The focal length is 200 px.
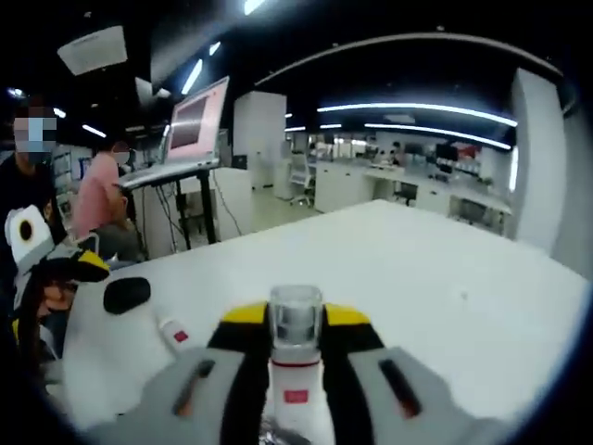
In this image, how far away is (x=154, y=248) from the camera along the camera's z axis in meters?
1.442

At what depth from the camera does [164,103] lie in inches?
39.63

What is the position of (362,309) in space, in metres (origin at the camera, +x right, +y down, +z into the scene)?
(0.097, 0.128, 0.246)

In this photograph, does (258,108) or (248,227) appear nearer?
(248,227)

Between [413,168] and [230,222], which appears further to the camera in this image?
[413,168]

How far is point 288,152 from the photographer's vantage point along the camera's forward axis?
3.867 meters

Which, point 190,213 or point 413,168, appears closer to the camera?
point 190,213

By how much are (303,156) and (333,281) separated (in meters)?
3.062

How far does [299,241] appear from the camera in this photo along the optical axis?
0.459 m

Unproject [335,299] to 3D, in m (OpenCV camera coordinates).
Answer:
(0.061, 0.120, 0.269)

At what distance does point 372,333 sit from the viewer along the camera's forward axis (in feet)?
0.241

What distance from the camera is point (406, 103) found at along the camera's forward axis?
3.376 meters

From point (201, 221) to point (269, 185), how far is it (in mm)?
3027

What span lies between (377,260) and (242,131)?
4.898 meters

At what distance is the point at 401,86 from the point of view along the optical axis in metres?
2.792

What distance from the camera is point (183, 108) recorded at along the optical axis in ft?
1.761

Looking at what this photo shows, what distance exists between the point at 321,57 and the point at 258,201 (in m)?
2.946

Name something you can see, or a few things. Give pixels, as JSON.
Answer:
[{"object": "white bottle", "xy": [296, 389]}]
